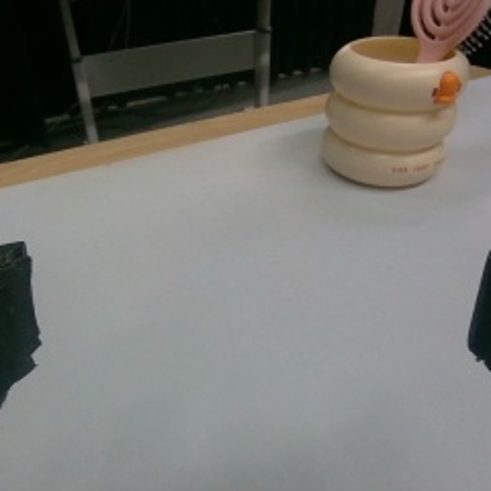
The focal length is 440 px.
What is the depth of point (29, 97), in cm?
152.0
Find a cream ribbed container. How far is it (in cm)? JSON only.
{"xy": [389, 107], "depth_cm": 32.0}
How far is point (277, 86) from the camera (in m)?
2.35
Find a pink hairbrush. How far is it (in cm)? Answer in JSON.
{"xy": [453, 23], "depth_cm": 31.7}
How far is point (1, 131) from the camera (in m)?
1.65
